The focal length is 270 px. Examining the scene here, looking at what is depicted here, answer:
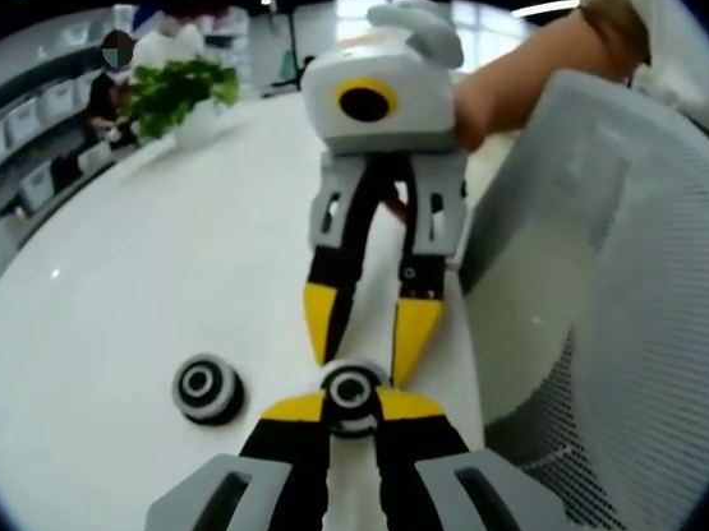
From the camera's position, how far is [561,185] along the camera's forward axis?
5.82 inches

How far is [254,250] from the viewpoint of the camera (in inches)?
9.59

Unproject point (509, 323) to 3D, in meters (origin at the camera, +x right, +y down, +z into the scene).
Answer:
(0.115, 0.043, 0.176)

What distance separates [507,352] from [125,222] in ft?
1.734

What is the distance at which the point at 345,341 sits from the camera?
0.555 feet

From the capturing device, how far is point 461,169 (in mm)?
132

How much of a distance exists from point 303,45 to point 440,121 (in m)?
5.072

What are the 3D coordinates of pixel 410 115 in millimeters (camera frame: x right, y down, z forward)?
(27, -70, 112)

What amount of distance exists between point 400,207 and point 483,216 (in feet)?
0.288

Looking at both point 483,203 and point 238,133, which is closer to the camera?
point 483,203

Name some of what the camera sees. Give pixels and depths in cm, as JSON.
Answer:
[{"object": "wheel", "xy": [353, 388], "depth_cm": 13.0}]

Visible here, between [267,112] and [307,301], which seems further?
[267,112]

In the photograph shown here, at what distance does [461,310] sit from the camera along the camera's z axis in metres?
0.182

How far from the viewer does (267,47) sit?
3339mm

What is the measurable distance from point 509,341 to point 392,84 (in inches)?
7.05

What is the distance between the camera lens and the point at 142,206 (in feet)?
1.198

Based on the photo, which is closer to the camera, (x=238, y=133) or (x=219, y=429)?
(x=219, y=429)

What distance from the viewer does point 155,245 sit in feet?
0.868
